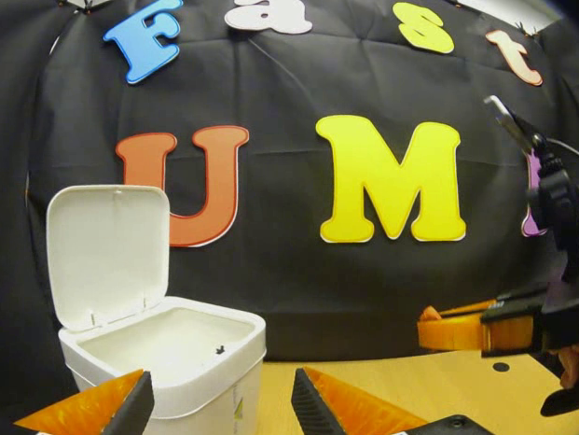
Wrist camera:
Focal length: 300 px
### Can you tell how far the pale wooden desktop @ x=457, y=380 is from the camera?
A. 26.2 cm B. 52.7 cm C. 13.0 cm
B. 52.7 cm

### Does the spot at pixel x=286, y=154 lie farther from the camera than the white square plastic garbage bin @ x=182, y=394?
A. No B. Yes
B. Yes

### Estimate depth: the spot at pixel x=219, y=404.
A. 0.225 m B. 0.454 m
A. 0.225 m

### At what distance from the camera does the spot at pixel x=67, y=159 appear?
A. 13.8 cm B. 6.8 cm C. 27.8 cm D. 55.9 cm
D. 55.9 cm

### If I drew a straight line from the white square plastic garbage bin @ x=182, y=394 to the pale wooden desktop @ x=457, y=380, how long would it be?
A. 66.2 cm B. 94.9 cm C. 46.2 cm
A. 66.2 cm

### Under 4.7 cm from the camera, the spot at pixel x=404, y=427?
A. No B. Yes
A. No

